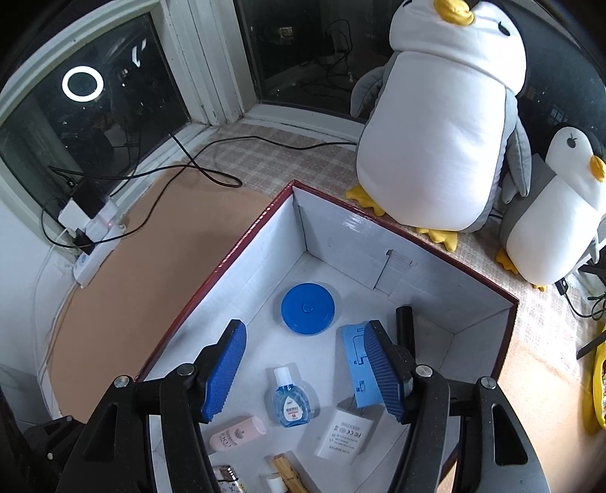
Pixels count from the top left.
Q: Please work out how wide the blue disc is.
[A] 0.026 m [B] 0.049 m
A: [B] 0.049 m
Q: What's the camera's distance to the blue disc?
[A] 0.213 m [B] 0.130 m [C] 0.569 m [D] 0.348 m
A: [A] 0.213 m
Q: Camera distance of the box?
[A] 0.119 m [B] 0.223 m [C] 0.063 m
A: [B] 0.223 m
